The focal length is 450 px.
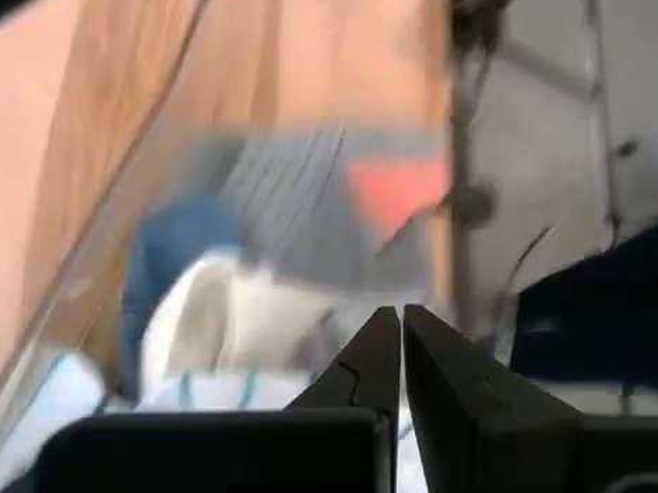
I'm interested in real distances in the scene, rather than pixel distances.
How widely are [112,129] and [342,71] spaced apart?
14.7 centimetres

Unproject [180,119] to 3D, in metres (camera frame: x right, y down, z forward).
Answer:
(-0.079, -0.068, 0.249)

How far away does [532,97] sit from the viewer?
169.0cm

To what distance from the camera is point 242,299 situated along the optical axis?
188 mm

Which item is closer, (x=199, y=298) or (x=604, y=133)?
(x=199, y=298)

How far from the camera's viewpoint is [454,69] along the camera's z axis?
13.58 inches

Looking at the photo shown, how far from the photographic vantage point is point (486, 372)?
69mm

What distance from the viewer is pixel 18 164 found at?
0.214 meters

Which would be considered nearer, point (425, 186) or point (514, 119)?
point (425, 186)

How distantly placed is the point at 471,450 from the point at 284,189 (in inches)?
6.57

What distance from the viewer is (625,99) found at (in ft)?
6.465

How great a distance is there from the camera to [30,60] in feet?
0.738

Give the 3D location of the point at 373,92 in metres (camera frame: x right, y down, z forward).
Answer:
(0.031, -0.105, 0.308)

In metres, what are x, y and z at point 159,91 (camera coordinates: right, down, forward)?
(-0.089, -0.082, 0.247)

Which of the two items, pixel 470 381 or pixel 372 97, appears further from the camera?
pixel 372 97

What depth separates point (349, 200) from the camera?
8.59 inches

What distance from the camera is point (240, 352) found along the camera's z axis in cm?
18.1

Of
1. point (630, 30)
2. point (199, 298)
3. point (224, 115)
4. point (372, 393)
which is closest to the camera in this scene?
point (372, 393)

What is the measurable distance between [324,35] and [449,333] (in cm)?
26.7

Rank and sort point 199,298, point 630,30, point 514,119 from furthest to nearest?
point 630,30 > point 514,119 > point 199,298

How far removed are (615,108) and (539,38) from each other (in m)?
0.492

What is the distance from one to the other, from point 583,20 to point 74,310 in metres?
2.417

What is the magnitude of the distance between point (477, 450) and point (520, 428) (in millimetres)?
12
